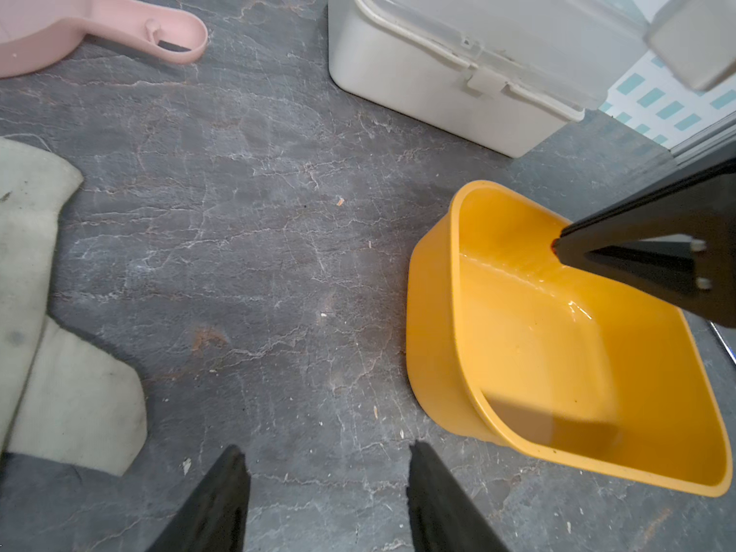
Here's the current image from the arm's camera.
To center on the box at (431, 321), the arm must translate right.
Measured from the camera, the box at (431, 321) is 19.4 cm away.
